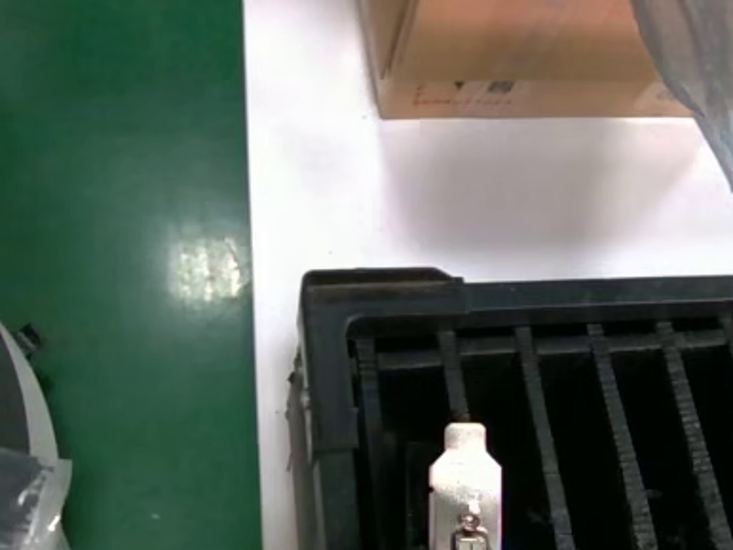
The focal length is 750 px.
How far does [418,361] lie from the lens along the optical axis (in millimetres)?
345

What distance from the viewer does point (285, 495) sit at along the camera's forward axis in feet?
1.419

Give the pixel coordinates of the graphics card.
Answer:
(469,549)

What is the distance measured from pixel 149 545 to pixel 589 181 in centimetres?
83.3

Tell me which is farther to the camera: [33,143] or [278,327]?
[33,143]

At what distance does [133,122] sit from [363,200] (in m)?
0.977

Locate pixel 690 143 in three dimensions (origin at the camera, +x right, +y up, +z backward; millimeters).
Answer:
(268, 109, -599)

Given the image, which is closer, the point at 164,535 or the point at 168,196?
the point at 164,535

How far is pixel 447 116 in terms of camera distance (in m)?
0.573

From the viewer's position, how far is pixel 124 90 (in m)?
1.416

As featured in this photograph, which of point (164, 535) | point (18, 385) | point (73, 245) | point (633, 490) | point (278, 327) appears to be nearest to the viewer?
point (633, 490)

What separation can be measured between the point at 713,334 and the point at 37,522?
763 millimetres

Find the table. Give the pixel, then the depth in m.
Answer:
[306, 122], 0.558 m

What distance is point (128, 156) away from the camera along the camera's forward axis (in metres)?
1.355

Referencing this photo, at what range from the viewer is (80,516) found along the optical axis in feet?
3.532

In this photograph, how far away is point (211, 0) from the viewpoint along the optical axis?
1542mm

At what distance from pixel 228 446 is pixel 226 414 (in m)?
0.051

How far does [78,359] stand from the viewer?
1.180m

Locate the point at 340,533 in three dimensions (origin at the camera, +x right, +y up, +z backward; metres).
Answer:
(-0.010, -0.103, -0.293)

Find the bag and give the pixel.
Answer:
(724, 8)

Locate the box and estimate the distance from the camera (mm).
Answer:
[534,18], 486 mm
